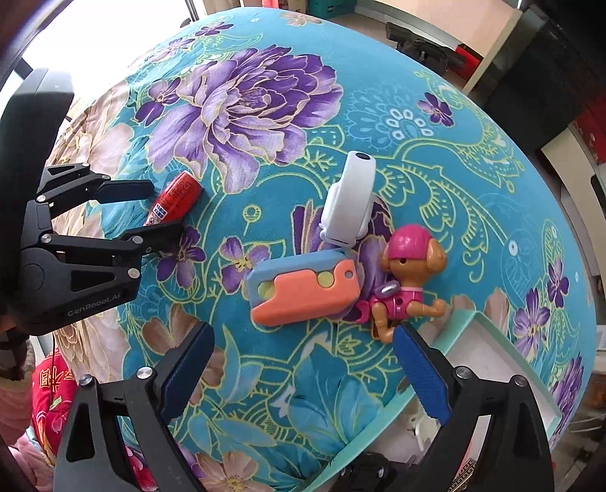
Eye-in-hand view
Input: Point column 420, row 92 closer than 8cm to the lens? Answer yes or no.
Output: No.
Input: depth of point column 306, row 203
Output: 16.9cm.
Input: Looking at this photo, what's the depth of point column 311, row 253?
Output: 15.3cm.
Input: Need depth of point column 263, row 394 from the camera.
Output: 14.7cm.
Input: What's the depth to point column 147, row 277?
Output: 15.9cm.
Input: Q: distance between point column 263, row 394 and point column 420, row 92?
Output: 32.1cm.
Input: how far away is point column 237, row 179 from the camera in this shot
Output: 17.2cm.
Input: What's the camera depth reading for point column 386, row 130?
Output: 17.4cm.
